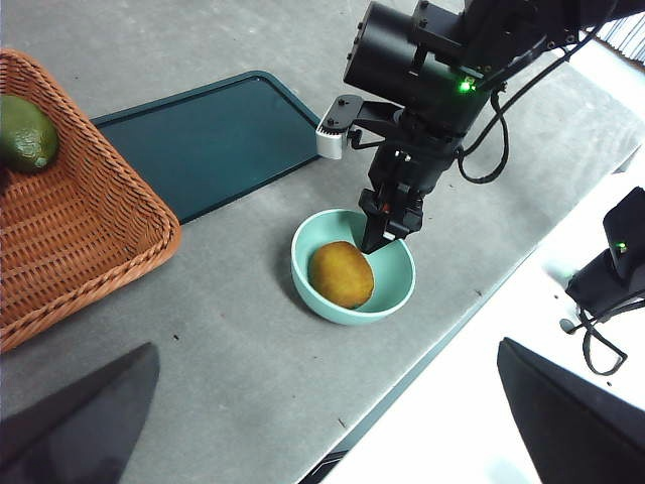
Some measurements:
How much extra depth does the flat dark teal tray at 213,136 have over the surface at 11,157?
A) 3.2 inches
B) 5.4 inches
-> B
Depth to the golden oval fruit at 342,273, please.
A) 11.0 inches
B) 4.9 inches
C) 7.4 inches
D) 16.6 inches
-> D
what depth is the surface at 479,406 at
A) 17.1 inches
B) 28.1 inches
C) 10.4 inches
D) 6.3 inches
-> A
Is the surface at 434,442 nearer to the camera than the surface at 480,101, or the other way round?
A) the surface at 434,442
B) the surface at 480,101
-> B
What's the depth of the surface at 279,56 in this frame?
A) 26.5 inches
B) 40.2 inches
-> A
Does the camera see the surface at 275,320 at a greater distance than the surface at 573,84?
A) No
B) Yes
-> A
